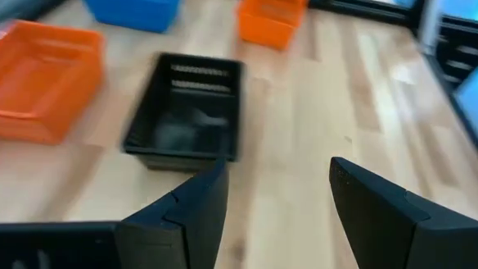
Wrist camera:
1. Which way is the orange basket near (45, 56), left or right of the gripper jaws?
left
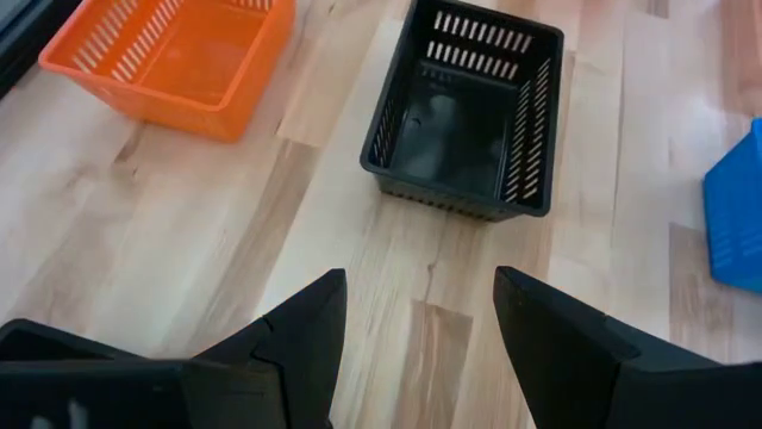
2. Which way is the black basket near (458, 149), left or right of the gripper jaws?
right
